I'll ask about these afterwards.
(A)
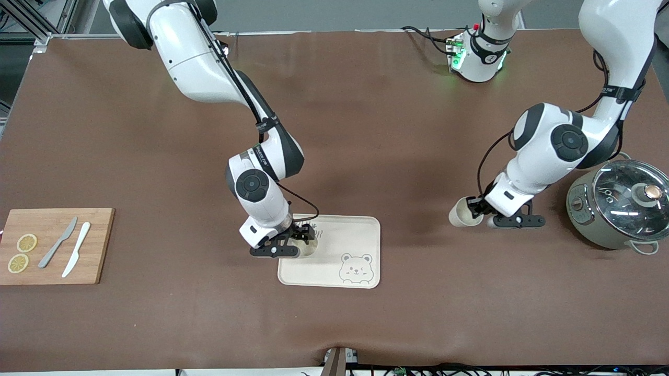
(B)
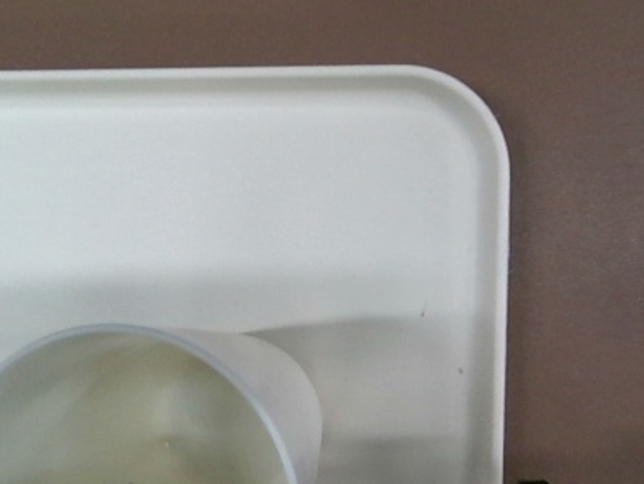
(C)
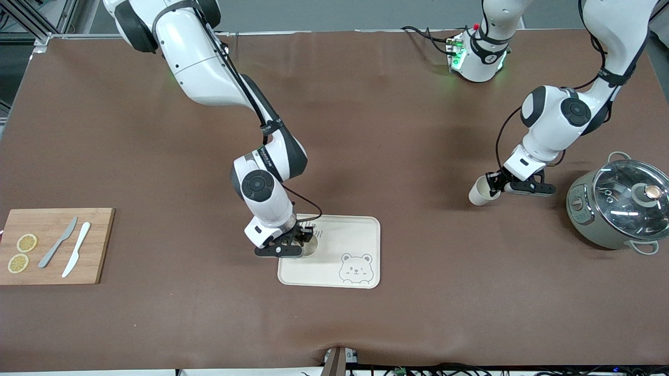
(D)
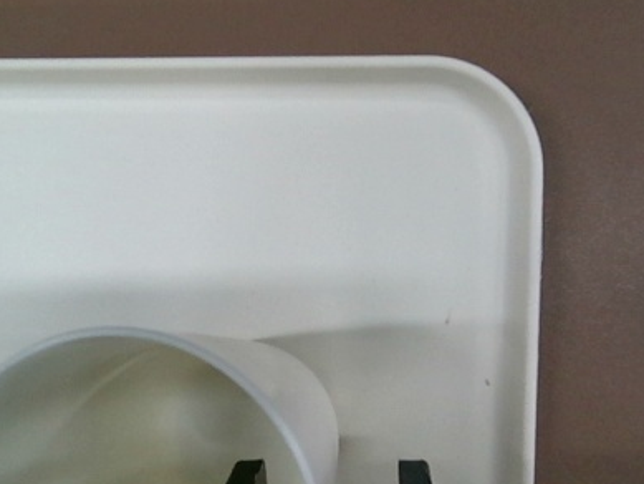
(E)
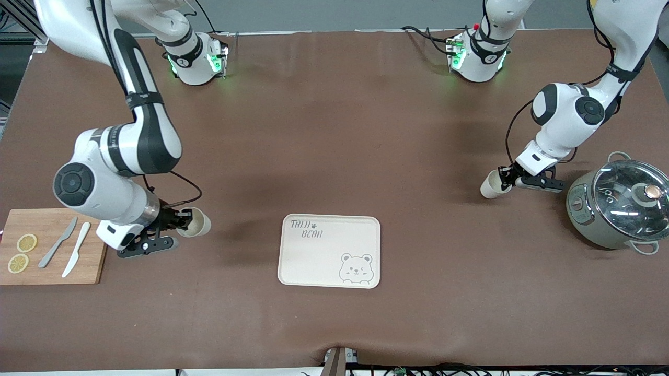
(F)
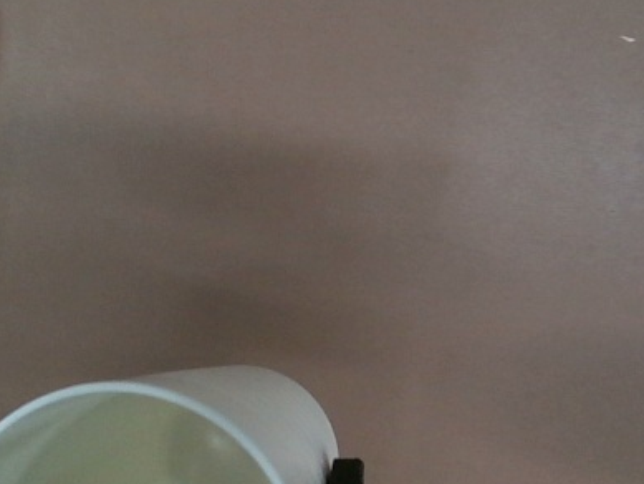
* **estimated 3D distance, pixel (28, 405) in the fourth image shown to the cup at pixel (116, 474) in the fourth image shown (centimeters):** 4.3
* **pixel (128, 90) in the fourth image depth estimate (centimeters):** 21.2
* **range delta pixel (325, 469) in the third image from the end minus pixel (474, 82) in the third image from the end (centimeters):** -2.6
